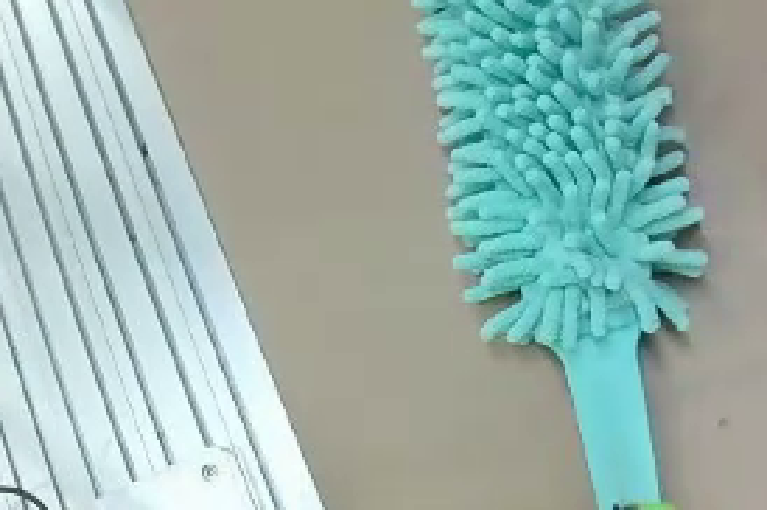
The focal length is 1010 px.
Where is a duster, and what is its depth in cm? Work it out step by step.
Position in the image: (541, 54)
Opposite edges: (448, 166), (667, 120)
Span in pixels = √((667 - 448)² + (166 - 120)²) = 224 px
True span ≈ 10.3 cm
Depth = focal length · true span / span in pixels = 1010 · 10.3 / 224 = 46.4 cm
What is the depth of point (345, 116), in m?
0.50
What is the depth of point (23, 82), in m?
0.76
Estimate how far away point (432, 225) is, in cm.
47.6
